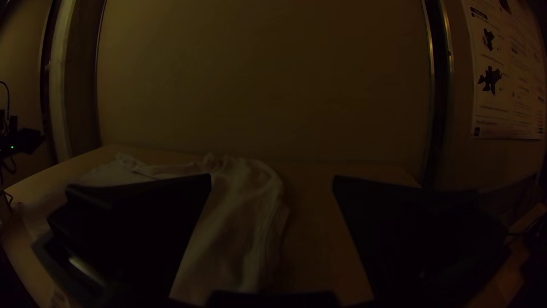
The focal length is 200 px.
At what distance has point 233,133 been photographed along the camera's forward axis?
1.975 ft

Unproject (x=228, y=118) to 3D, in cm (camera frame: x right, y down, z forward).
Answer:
(-13.5, -3.5, 59.8)

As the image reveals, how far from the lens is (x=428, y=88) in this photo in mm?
453

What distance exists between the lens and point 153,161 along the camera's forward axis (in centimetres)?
53.0

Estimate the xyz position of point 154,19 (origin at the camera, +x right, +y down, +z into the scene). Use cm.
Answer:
(-47.7, -45.0, 59.3)

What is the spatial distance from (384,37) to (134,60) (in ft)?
3.08

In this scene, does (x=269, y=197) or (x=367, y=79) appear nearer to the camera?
(x=269, y=197)

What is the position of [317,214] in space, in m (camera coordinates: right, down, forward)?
(0.077, 0.143, 0.305)

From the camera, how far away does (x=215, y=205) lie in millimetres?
331

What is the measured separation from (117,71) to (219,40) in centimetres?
57.0

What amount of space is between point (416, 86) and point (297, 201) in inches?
19.02

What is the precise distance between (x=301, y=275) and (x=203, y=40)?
0.66 m

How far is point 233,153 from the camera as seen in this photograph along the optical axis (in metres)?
0.61

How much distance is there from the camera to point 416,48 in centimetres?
43.8

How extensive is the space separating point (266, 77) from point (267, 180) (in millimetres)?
289

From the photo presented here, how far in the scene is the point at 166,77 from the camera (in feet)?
2.04

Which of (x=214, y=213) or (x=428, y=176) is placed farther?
(x=428, y=176)

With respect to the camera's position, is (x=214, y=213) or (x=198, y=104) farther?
(x=198, y=104)

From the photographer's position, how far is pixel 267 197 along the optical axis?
1.188 ft

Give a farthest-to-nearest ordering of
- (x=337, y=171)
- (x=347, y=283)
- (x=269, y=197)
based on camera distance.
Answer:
(x=337, y=171)
(x=269, y=197)
(x=347, y=283)

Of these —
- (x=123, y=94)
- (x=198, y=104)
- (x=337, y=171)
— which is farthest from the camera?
(x=123, y=94)

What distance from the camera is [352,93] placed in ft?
1.67

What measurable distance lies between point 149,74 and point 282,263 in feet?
2.50
